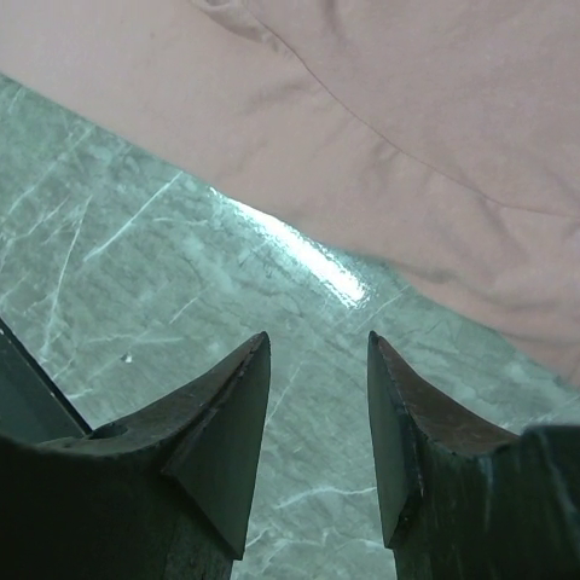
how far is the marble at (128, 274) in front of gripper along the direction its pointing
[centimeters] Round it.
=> Looks like 14 cm.
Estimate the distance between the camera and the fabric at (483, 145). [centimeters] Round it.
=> Maybe 23 cm.
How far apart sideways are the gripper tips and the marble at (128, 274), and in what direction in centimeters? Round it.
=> Looks like 14 cm to the left.
